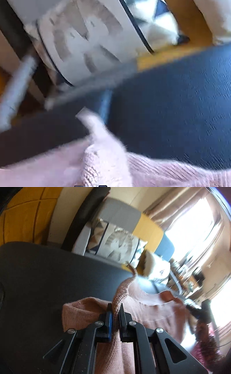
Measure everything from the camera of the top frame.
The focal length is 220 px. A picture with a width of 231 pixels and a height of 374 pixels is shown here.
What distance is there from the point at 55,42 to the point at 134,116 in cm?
57.2

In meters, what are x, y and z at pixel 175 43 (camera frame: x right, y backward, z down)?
(0.199, -0.686, -0.170)

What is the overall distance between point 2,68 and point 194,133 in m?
1.434

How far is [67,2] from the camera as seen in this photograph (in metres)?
0.717

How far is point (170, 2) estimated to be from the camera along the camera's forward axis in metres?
0.680

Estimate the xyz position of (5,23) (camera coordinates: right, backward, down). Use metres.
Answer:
(-0.520, -0.922, -0.367)

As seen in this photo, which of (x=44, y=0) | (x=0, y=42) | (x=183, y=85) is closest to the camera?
(x=183, y=85)

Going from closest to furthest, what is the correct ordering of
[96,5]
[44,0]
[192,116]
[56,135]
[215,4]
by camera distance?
1. [192,116]
2. [56,135]
3. [215,4]
4. [96,5]
5. [44,0]

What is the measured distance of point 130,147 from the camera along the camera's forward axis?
0.254 meters

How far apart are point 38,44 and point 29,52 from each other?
0.425 ft

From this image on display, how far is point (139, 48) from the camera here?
70.2 centimetres

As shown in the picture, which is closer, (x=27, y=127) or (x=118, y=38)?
(x=27, y=127)

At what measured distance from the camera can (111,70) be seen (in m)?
0.760

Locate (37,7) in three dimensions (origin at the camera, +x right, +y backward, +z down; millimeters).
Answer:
(-312, -816, -375)

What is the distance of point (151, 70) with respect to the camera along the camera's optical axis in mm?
336

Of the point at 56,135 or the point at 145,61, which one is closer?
the point at 56,135

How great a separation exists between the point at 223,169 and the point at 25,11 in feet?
3.021

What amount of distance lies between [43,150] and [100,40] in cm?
46.5

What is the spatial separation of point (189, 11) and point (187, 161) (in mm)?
619

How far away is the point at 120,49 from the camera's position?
27.90 inches

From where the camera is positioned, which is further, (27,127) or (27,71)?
(27,71)

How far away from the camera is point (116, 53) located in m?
0.719

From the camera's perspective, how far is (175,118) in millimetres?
250
